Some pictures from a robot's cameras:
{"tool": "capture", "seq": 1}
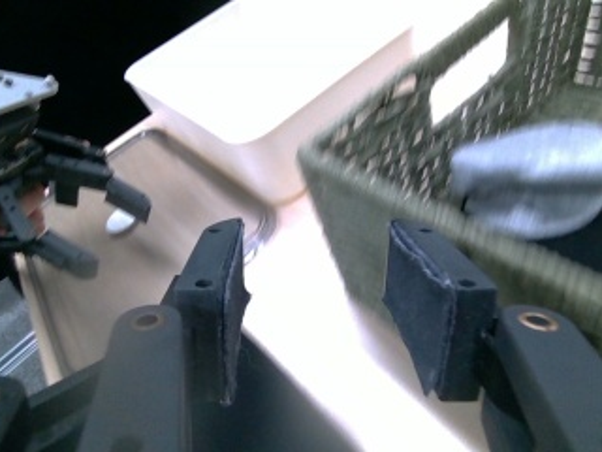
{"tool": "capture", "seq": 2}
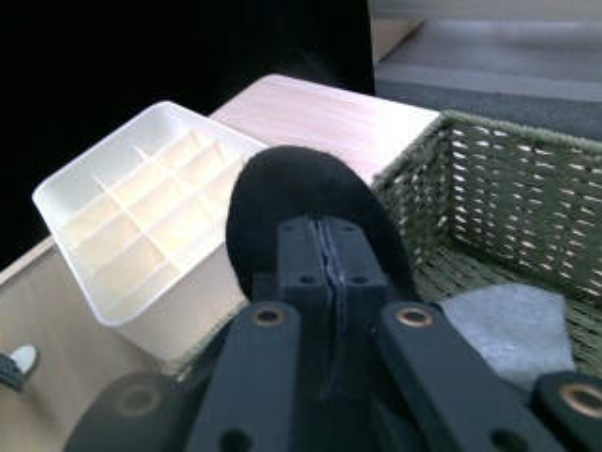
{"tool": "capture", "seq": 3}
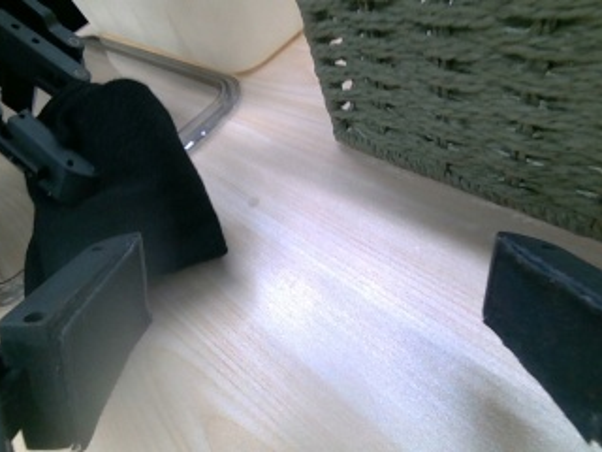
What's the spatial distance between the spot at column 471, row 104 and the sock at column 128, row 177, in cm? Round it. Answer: 13 cm
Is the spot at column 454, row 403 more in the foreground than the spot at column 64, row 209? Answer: Yes
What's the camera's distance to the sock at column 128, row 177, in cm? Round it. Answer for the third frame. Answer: 16 cm
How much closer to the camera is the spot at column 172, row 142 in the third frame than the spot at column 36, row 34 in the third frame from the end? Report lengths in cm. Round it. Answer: 86 cm
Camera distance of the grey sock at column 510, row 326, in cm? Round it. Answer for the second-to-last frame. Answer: 27 cm
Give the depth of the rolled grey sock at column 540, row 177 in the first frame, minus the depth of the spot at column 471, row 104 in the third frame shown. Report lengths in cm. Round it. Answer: 8 cm
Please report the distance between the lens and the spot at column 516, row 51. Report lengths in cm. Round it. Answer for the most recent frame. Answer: 11 cm
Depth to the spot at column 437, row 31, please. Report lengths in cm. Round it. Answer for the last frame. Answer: 13 cm
